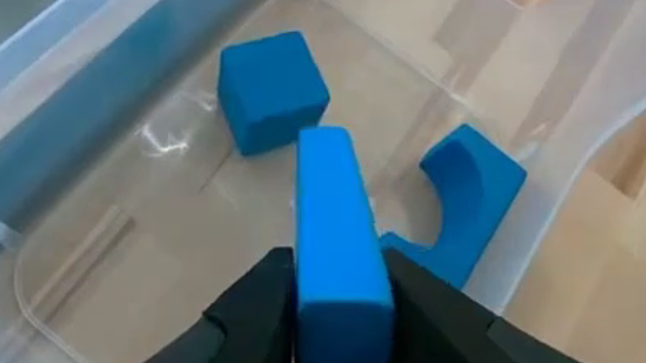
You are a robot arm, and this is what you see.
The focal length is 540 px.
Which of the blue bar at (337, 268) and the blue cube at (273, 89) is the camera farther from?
the blue cube
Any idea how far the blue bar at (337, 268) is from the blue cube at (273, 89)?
approximately 102 mm
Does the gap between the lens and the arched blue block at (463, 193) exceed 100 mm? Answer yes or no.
yes
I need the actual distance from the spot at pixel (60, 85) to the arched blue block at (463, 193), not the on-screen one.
approximately 137 mm
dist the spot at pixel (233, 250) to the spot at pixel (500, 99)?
approximately 135 mm
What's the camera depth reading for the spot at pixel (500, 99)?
approximately 242 mm
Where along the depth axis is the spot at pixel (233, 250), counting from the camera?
approximately 191 mm
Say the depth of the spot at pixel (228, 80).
approximately 181 mm
